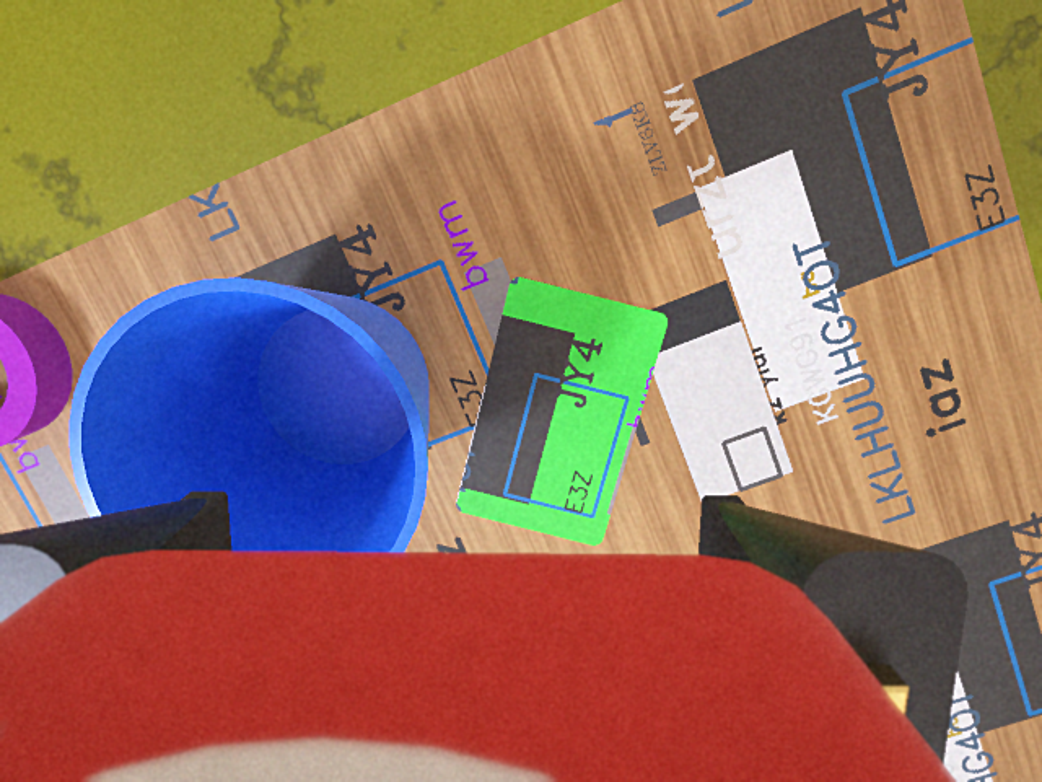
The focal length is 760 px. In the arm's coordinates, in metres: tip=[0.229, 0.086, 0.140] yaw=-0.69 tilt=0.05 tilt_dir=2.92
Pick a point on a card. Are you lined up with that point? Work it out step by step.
Card: at (559, 409)
Where the gripper would land: (505, 395)
Offset right in the picture ~ 0.019 m
Offset up in the picture ~ -0.005 m
Picture right, in the arm's axes = (cos(yaw), sin(yaw)) = (cos(-0.69), sin(-0.69)) = (0.771, -0.637)
Picture up, in the arm's axes = (-sin(yaw), cos(yaw)) = (0.637, 0.771)
Move = offset right * picture right + offset up * picture up = 0.019 * (0.771, -0.637) + (-0.005) * (0.637, 0.771) = (0.011, -0.016) m
Goal = tip + move = (0.229, 0.086) + (0.011, -0.016) = (0.240, 0.070) m
Length of the move = sqrt(0.011**2 + (-0.016)**2) = 0.019 m
Lined up (within 0.02 m)? 0.019 < 0.02, so yes
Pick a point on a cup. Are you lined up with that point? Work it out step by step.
Cup: at (259, 416)
Where the gripper would land: (505, 395)
Offset right in the picture ~ -0.083 m
Offset up in the picture ~ -0.008 m
Picture right, in the arm's axes = (cos(yaw), sin(yaw)) = (cos(-0.69), sin(-0.69)) = (0.771, -0.637)
Picture up, in the arm's axes = (-sin(yaw), cos(yaw)) = (0.637, 0.771)
Move = offset right * picture right + offset up * picture up = -0.083 * (0.771, -0.637) + (-0.008) * (0.637, 0.771) = (-0.069, 0.047) m
Goal = tip + move = (0.229, 0.086) + (-0.069, 0.047) = (0.160, 0.133) m
Length of the move = sqrt((-0.069)**2 + 0.047**2) = 0.083 m
Lined up (within 0.02 m)? 0.083 >= 0.02, so no
